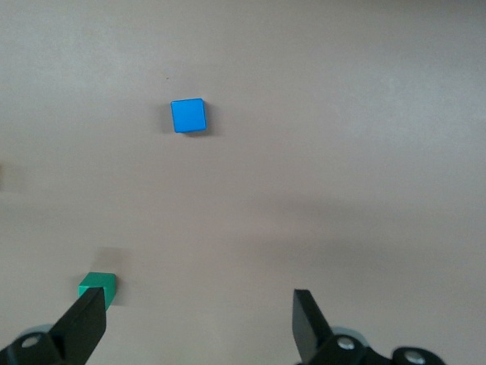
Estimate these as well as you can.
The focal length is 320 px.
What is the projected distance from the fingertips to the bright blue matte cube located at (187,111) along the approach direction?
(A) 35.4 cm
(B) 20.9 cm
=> A
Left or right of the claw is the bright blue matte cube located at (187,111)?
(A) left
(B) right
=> A
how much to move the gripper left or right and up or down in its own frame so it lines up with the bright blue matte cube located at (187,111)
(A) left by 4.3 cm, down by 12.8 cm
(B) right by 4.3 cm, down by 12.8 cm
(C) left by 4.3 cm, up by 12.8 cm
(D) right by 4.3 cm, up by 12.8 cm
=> C
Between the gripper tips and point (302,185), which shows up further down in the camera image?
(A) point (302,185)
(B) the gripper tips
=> B
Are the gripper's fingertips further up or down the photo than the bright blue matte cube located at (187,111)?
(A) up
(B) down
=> B
